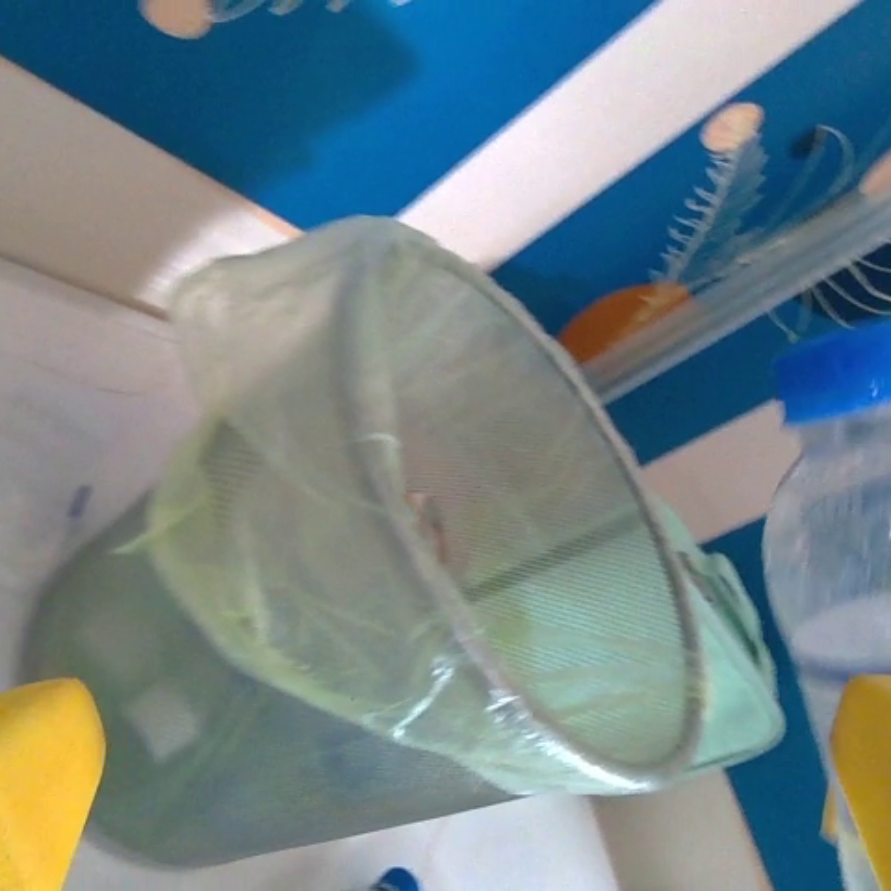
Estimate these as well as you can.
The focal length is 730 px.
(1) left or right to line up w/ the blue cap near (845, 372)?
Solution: right
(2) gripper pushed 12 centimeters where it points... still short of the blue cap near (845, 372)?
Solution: no
